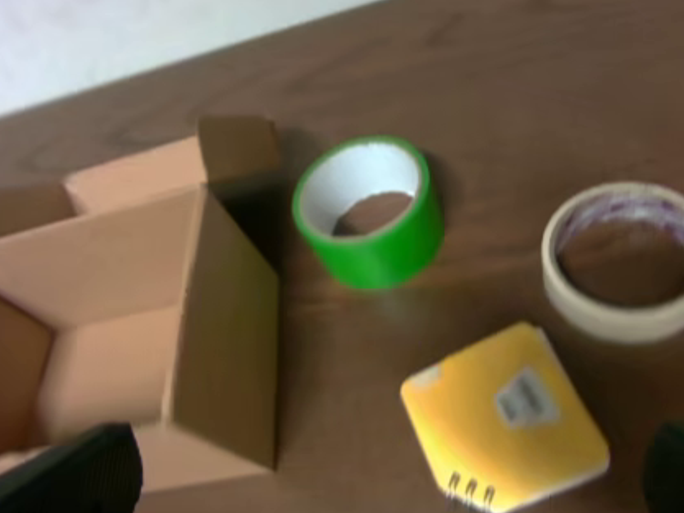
The forward offset of the roll near (615,202) from the gripper's fingertips along the tool axis is 23 cm.
The off-center distance of the roll near (615,202) from the gripper centerline is 13 cm to the right.
